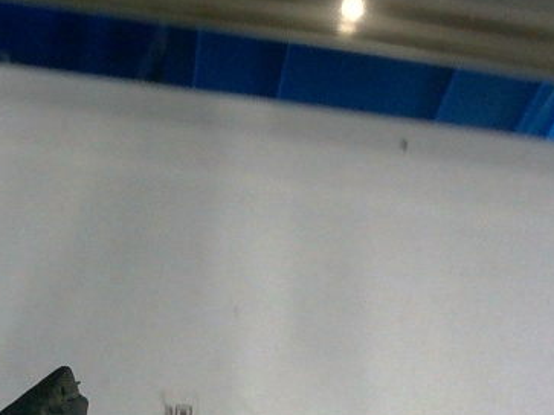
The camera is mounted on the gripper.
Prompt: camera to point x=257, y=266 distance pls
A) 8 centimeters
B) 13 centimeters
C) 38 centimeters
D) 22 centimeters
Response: C

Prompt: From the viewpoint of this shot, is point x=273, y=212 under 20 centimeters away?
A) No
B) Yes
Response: A

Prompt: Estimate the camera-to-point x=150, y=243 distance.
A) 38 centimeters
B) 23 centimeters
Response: A

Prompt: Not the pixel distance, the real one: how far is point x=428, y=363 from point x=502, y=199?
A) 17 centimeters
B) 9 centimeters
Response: A

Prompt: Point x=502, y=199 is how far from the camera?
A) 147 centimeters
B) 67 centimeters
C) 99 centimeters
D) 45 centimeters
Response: D

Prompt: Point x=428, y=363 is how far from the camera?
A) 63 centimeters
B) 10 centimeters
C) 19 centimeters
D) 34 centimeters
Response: D

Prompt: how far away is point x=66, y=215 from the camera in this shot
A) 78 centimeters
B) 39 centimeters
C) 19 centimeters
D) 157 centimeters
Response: B

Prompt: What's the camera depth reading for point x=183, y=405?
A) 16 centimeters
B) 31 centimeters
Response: B

